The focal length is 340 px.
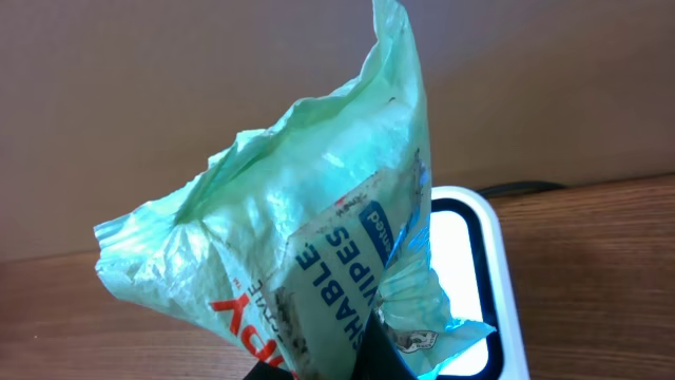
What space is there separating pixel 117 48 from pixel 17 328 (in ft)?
1.498

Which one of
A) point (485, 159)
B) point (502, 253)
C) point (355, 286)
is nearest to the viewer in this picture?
point (355, 286)

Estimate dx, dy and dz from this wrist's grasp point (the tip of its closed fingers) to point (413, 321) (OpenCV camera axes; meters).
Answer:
(0.026, 0.008, 0.015)

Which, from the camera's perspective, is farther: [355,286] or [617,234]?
[617,234]

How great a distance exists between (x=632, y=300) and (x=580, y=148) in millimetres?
90

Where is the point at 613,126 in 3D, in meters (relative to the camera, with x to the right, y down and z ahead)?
(0.157, -0.035, 0.190)

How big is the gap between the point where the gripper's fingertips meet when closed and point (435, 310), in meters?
0.038

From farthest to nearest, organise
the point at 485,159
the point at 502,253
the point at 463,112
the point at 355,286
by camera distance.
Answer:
the point at 485,159, the point at 463,112, the point at 502,253, the point at 355,286

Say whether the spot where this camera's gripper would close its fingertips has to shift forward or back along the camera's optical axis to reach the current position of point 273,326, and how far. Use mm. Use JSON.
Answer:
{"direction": "back", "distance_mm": 41}

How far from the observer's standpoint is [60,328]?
395mm

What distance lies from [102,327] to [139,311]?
5.3 cm

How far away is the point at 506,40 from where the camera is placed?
0.157 m

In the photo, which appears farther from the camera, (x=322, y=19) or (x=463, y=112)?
(x=463, y=112)

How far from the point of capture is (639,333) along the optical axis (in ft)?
0.587

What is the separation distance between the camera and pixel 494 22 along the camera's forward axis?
0.151 m

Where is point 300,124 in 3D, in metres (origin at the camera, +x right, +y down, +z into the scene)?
(-0.007, -0.014, 0.072)

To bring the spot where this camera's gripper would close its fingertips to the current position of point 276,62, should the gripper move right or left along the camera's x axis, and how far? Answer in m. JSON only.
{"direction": "left", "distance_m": 0.031}

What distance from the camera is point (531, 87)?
0.578ft

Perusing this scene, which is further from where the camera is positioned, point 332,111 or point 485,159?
point 485,159

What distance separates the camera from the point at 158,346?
0.316 metres

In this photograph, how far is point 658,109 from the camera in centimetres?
17.8

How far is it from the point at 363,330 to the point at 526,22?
15.2 cm

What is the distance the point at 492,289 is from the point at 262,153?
0.131 metres

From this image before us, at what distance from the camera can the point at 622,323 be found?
0.184 meters

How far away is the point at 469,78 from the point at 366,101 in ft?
0.410

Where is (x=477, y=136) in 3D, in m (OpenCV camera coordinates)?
(0.088, -0.032, 0.210)

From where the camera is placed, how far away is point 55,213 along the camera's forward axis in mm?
382
